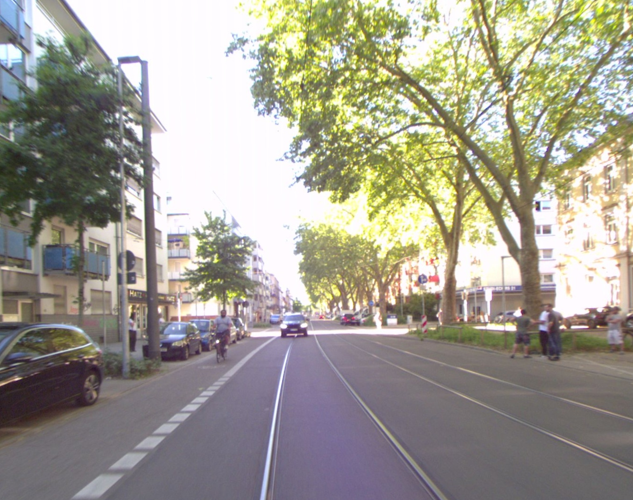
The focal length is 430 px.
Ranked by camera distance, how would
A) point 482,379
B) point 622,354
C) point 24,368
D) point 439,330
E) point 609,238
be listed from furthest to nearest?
point 609,238
point 439,330
point 622,354
point 482,379
point 24,368

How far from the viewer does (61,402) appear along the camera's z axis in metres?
7.26

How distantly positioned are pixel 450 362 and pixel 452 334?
956 cm

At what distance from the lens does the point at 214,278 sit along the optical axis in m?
33.4

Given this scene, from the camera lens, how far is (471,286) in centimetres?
5132

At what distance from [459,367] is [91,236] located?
19.7m

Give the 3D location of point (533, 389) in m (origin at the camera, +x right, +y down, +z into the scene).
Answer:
(4.35, 2.87, 8.68)

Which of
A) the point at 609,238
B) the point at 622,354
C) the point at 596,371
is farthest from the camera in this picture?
the point at 609,238

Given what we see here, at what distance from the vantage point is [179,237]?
53766mm

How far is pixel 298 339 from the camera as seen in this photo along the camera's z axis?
26488mm

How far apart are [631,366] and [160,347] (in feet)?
45.8

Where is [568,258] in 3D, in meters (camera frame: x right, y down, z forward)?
(19.56, 0.95, 35.48)

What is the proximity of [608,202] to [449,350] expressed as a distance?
2087 cm

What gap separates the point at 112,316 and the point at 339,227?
108 feet

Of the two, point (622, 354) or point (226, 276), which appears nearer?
point (622, 354)

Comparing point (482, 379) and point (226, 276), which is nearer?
point (482, 379)

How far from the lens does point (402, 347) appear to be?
19.1 meters

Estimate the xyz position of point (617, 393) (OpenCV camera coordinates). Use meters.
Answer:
(5.80, 2.82, 8.42)

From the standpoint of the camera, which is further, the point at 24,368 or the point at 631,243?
the point at 631,243

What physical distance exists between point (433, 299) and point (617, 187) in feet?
119

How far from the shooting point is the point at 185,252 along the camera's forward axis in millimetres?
52182

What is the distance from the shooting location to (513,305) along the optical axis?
1967 inches

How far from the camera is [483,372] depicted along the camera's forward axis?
36.7 feet
